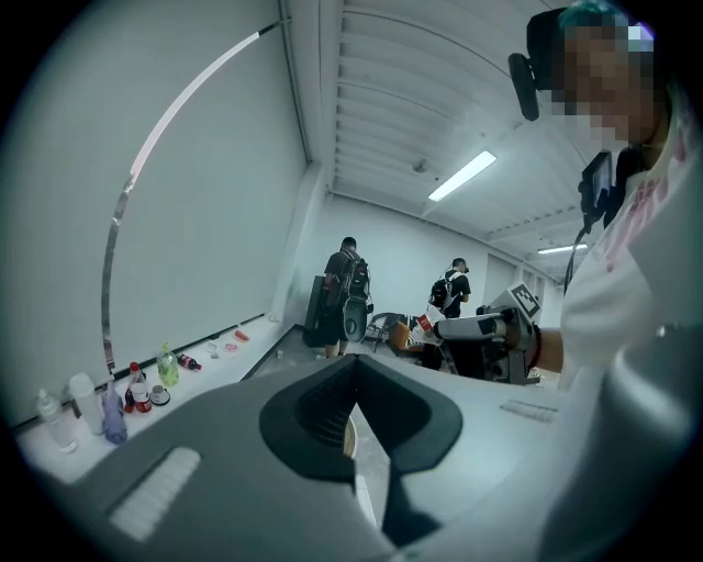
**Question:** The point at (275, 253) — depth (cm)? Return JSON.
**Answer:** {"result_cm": 169.3}

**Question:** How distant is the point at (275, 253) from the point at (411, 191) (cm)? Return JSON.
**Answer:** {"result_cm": 258.0}

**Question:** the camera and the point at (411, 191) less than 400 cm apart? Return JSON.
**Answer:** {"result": true}

